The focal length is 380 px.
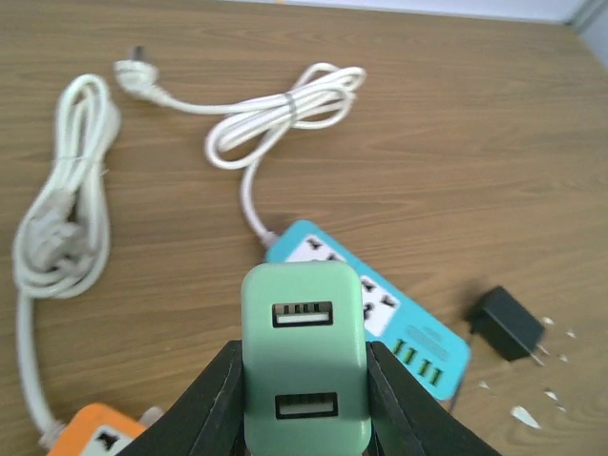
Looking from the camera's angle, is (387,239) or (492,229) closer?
(387,239)

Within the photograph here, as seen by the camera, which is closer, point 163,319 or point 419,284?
point 163,319

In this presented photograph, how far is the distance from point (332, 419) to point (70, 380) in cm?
22.3

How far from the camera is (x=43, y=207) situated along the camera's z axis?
244 millimetres

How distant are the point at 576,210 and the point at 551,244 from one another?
0.070m

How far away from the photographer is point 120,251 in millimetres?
273

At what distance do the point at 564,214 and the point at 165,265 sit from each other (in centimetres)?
40.5

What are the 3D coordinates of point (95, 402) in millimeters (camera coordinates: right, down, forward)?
(-127, 107, 225)

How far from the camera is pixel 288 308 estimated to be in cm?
7.9

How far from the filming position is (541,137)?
45.5 centimetres

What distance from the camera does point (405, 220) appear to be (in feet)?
1.137

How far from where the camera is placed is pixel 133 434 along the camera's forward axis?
0.197 m

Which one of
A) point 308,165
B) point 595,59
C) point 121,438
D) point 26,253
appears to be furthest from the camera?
point 595,59

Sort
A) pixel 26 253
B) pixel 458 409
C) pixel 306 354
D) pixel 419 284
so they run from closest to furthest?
1. pixel 306 354
2. pixel 26 253
3. pixel 458 409
4. pixel 419 284

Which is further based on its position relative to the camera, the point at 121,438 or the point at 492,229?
the point at 492,229

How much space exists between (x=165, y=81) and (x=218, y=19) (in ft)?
0.389

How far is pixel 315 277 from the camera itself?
7.9 cm

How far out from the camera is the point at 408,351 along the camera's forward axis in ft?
0.835

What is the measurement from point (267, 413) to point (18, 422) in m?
0.223

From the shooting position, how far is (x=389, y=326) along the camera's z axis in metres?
0.260

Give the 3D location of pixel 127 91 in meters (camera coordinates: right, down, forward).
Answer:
(-0.156, -0.121, 0.329)

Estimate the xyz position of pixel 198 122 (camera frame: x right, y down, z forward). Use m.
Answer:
(-0.098, -0.097, 0.346)

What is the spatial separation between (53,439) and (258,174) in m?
0.231
